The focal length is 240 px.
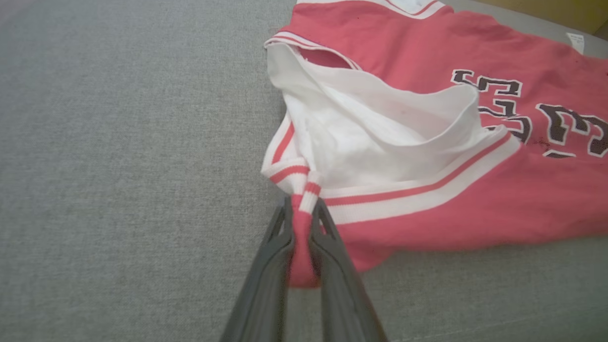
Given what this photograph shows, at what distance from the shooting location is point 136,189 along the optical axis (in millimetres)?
124

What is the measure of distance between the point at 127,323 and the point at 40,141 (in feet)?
0.378

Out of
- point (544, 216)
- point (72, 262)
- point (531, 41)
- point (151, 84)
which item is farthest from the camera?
point (531, 41)

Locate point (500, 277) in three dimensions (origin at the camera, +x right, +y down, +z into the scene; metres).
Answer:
(0.115, 0.062, 0.140)

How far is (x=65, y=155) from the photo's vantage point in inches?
5.05

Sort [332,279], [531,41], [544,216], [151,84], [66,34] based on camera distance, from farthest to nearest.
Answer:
1. [531,41]
2. [66,34]
3. [151,84]
4. [544,216]
5. [332,279]

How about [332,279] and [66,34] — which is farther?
[66,34]

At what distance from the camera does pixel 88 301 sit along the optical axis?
104 mm

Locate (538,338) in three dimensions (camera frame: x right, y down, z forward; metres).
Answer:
(0.139, 0.100, 0.138)

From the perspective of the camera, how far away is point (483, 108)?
18.7cm

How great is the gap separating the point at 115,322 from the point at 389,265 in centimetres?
13.4

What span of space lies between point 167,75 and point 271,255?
157 mm

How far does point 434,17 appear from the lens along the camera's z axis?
0.231m

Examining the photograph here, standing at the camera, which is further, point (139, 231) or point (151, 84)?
point (151, 84)

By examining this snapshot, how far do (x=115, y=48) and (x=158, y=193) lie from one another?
0.136m

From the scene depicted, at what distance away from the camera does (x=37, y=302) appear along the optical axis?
0.100 m

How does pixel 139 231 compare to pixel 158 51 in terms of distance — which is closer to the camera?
pixel 139 231

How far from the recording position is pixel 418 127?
133 millimetres

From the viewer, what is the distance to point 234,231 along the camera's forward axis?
12.3cm

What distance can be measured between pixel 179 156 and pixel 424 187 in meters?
0.134

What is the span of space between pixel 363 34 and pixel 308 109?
11.9 centimetres

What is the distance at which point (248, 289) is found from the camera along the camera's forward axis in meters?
0.061

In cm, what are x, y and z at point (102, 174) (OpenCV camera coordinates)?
(-10.8, 0.2, 12.6)
